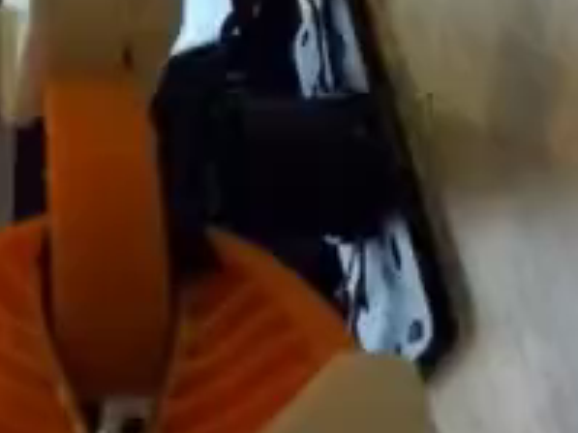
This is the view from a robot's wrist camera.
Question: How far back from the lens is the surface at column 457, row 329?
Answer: 16.6 in

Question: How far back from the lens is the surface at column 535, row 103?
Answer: 14.9 in

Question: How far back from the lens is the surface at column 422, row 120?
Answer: 17.9 in

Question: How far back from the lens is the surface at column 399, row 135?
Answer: 18.3 in

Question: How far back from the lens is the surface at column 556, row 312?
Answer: 14.4 in

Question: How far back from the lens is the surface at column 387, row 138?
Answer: 18.2 in

